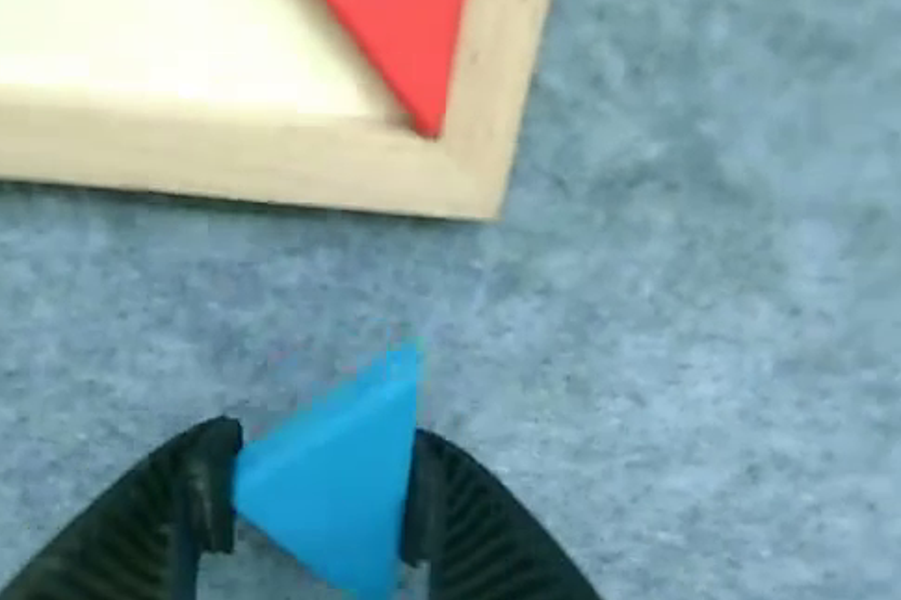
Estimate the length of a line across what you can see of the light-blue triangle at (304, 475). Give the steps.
Physical size ≈ 2.3 cm
Edge pixels: (236, 467), (408, 487)
Size in the image = √((408 - 236)² + (487 - 467)²) = 173 px
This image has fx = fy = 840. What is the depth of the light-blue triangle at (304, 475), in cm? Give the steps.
Depth = focal length × physical size / size in the image = 840 × 2.3 / 173 = 11.2 cm
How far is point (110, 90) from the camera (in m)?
0.101
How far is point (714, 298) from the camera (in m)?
0.123
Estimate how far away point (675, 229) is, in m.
0.118
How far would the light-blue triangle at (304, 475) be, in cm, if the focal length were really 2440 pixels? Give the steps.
Depth = focal length × physical size / size in the image = 2440 × 2.3 / 173 = 32.4 cm
